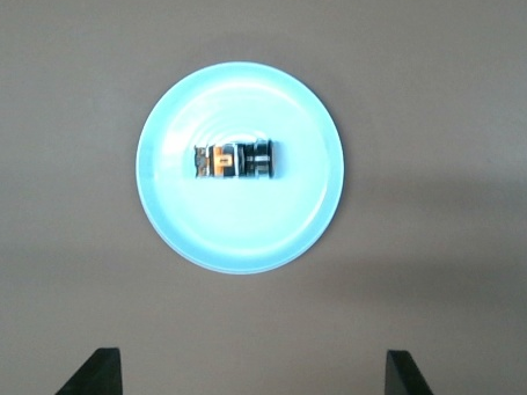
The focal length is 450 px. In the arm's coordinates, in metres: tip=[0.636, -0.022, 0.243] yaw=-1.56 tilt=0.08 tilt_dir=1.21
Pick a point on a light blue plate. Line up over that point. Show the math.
Light blue plate: at (233, 226)
Where the gripper would land: (291, 258)
Offset right in the image ≈ -0.054 m
Offset up in the image ≈ 0.029 m
Image right, in the arm's axes = (cos(yaw), sin(yaw)) = (cos(-1.56), sin(-1.56)) = (0.011, -1.000)
Image up, in the arm's axes = (-sin(yaw), cos(yaw)) = (1.000, 0.011)
Move = offset right × image right + offset up × image up = -0.054 × (0.011, -1.000) + 0.029 × (1.000, 0.011) = (0.028, 0.054) m
Goal = tip + move = (0.636, -0.022) + (0.028, 0.054) = (0.664, 0.032) m
Length of the move = √(0.028² + 0.054²) = 0.061 m
Lined up before the move (within 0.02 m)? 0.061 ≥ 0.02, so no
